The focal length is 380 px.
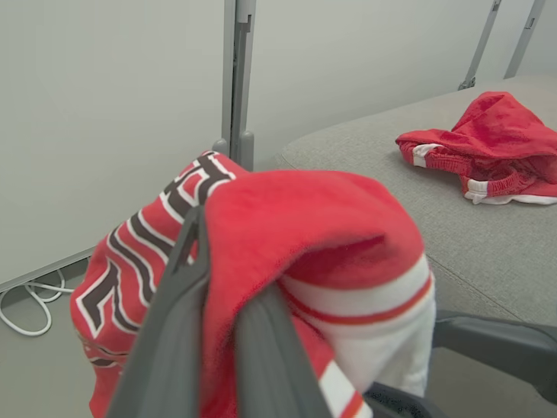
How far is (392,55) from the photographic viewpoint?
1.12 meters

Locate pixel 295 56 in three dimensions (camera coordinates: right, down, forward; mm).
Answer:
(40, -360, 873)

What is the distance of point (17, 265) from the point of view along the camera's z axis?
25.89 inches

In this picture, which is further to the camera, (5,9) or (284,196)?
(5,9)

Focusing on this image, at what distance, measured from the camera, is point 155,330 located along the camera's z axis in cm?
6.5

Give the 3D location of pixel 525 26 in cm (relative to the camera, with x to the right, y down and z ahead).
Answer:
(83.8, -62.3, 132.5)

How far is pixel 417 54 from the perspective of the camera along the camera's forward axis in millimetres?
1203

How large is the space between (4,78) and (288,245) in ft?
2.02

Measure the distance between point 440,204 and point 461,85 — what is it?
123.6 centimetres

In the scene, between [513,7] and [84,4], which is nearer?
[84,4]

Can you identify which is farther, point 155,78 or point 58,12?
point 155,78

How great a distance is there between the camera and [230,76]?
0.78 metres

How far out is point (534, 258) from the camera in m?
0.43

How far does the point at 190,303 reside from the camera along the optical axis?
0.238ft

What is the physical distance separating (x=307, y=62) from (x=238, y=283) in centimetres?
91.6

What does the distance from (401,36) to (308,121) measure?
38.0 centimetres

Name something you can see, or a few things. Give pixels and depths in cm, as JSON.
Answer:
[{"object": "crumpled red garment", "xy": [489, 145], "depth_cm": 48.3}]

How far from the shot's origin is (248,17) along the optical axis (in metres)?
0.73
